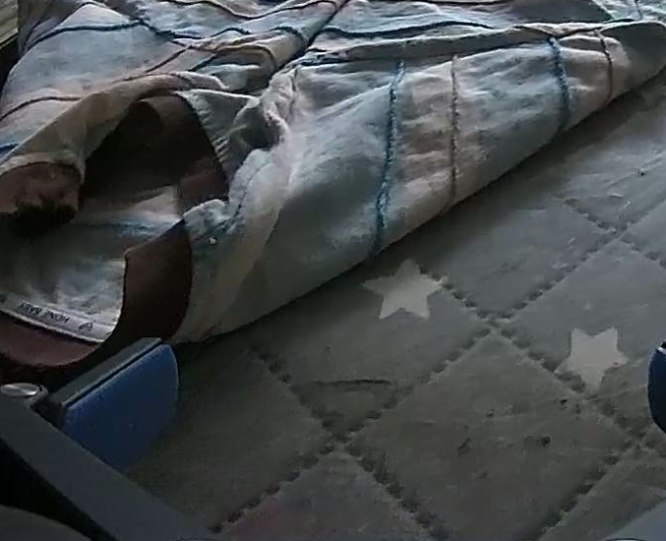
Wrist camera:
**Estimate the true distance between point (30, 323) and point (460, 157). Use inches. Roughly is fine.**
About 6in apart.

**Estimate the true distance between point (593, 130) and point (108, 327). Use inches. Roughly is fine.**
About 8in apart.

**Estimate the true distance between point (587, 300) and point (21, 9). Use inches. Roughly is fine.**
About 14in apart.

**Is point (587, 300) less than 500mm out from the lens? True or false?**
true

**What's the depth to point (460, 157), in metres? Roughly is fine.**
It's 0.24m away.

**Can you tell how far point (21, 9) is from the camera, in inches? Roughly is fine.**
Depth: 16in.

